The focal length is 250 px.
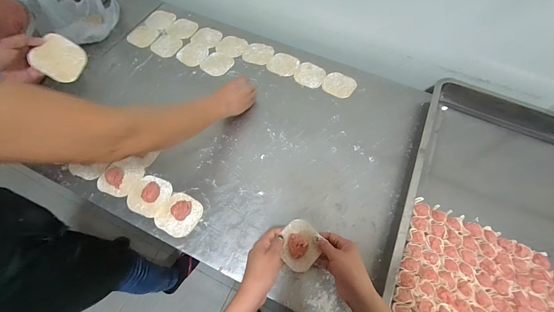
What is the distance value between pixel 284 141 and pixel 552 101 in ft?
2.104

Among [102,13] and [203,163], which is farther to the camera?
[102,13]

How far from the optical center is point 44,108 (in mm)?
277

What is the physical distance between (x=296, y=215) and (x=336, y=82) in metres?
0.383

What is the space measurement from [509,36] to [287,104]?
51.1cm

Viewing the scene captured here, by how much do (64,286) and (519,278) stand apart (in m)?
0.887

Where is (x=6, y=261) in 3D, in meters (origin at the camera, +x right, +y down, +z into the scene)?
(-0.442, 0.172, 0.415)

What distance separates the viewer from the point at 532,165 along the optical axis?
62.9 centimetres

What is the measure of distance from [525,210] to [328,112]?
557 millimetres

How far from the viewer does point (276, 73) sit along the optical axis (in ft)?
2.263

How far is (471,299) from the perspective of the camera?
16.75 inches

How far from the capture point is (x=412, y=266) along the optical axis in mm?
447

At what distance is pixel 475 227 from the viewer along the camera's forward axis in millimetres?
482

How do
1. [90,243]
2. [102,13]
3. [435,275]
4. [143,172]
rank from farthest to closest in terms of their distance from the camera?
[102,13]
[90,243]
[143,172]
[435,275]

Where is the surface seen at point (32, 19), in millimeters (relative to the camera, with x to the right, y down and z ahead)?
(-558, -310, 581)

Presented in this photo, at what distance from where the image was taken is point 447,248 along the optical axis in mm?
463

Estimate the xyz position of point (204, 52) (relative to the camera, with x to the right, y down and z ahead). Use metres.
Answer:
(-0.204, -0.291, 0.718)

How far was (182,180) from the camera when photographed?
0.547 m

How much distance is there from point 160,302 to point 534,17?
1.572 meters

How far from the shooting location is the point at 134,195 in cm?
52.6

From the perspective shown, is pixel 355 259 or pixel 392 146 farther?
pixel 392 146

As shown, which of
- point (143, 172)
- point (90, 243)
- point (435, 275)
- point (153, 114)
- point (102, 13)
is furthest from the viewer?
point (102, 13)

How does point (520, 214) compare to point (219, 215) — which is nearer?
point (219, 215)
